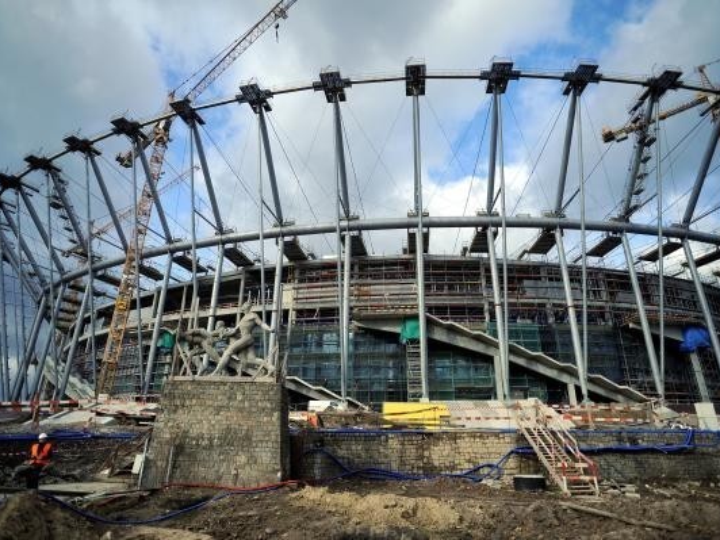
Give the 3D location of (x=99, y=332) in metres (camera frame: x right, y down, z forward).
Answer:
(-26.73, 6.41, 46.41)

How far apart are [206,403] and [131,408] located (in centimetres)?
1224

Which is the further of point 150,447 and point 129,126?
point 129,126

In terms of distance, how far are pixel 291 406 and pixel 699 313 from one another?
34473 millimetres

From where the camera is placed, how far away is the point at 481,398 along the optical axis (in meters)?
32.2

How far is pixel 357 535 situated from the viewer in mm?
7881

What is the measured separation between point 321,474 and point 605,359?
27.5m

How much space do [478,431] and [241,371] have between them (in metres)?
7.99

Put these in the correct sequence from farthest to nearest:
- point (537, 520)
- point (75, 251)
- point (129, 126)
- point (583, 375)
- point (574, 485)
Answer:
point (75, 251) → point (129, 126) → point (583, 375) → point (574, 485) → point (537, 520)

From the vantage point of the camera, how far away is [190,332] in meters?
14.7

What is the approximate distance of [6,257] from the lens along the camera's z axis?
136 ft

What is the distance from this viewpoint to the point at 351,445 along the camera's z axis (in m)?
14.9

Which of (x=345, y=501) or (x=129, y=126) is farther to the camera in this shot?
(x=129, y=126)

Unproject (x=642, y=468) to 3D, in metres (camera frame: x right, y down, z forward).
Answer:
(8.95, 6.32, 14.40)

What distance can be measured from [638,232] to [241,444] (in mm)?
31995

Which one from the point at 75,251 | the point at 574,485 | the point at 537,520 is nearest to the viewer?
the point at 537,520

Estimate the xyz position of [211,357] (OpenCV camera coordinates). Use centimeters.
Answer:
(-488, 290, 1491)

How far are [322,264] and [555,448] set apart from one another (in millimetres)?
26993

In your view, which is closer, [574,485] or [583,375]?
[574,485]

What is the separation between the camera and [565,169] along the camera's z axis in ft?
99.2

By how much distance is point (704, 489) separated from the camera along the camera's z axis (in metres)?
13.2

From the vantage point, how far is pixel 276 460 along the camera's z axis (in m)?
12.4

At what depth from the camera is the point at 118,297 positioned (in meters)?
41.0
